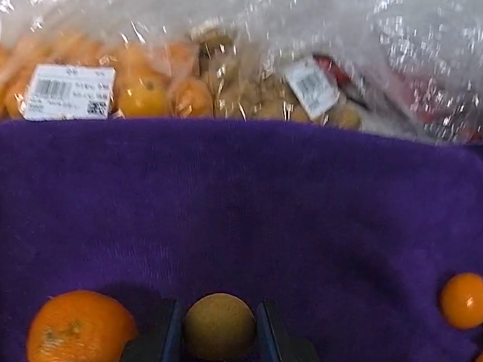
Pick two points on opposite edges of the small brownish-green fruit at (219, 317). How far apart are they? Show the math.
True size ≈ 2.4 cm
Edge pixels: (219, 293), (219, 361)
Size in the image = 361 - 293 = 68 px
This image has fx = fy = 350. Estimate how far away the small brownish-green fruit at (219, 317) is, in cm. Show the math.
Depth = focal length × true size / size in the image = 350 × 2.4 / 68 = 12.4 cm
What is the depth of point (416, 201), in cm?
20.7
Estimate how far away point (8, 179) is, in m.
0.141
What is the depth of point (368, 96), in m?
0.218
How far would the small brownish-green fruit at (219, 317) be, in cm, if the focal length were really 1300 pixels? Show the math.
Depth = focal length × true size / size in the image = 1300 × 2.4 / 68 = 45.9 cm
